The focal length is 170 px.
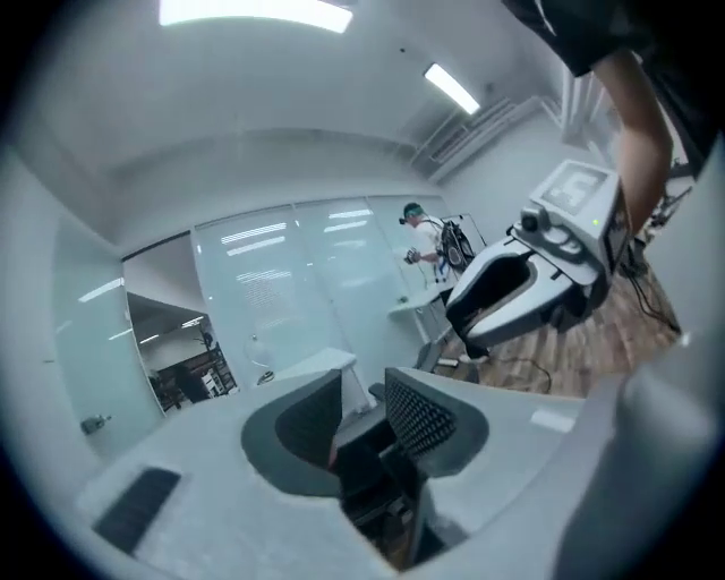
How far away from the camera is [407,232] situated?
7.850 feet

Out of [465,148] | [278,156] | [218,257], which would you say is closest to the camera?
[218,257]

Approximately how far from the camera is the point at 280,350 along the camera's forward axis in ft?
4.64

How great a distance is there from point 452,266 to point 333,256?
46.77 inches

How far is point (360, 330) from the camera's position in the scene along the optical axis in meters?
1.79

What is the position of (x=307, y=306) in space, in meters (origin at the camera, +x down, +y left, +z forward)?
(0.163, 0.531, 1.596)

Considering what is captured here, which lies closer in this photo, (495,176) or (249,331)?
(249,331)

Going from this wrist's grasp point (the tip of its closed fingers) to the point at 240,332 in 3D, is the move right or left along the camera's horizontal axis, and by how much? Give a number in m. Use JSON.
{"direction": "left", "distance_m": 1.084}

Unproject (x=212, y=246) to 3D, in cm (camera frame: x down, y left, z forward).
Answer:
(-40.8, 141.6, 128.0)

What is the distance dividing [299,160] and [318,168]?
0.882 feet

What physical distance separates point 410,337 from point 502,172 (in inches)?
126.93

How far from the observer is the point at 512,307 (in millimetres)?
100

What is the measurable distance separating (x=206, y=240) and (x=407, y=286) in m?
2.31

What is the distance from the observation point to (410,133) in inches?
86.66

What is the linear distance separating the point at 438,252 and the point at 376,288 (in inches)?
32.14

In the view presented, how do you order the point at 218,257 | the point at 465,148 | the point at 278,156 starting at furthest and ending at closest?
the point at 465,148 > the point at 278,156 > the point at 218,257

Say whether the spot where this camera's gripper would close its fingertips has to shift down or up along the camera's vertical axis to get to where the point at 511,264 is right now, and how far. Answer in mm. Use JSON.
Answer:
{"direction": "up", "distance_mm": 79}

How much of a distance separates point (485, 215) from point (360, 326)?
306.4 cm

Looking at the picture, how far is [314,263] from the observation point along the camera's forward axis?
1.70 m

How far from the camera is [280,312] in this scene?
147.8 centimetres

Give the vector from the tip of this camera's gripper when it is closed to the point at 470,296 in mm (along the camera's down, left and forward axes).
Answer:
(-47, -99, 43)

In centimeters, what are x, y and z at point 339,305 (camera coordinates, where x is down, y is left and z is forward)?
(16.2, 24.2, 174.0)

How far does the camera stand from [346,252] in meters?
1.88

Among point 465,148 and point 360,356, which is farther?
point 465,148

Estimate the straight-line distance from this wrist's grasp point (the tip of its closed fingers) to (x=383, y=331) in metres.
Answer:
1.87

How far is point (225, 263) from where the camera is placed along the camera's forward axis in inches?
52.22
